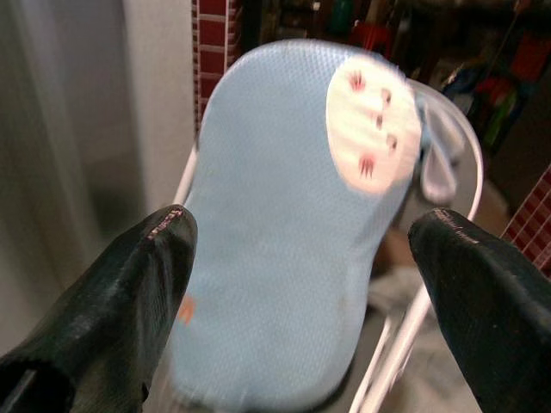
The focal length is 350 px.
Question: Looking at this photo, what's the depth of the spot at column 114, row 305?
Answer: 6 centimetres

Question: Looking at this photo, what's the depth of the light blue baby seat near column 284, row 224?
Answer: 42 centimetres

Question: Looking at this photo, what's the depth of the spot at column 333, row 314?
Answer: 40 centimetres

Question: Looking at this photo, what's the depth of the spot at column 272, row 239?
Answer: 43 centimetres

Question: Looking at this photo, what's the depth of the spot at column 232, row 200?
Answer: 45 centimetres

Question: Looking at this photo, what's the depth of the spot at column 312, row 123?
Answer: 42 centimetres

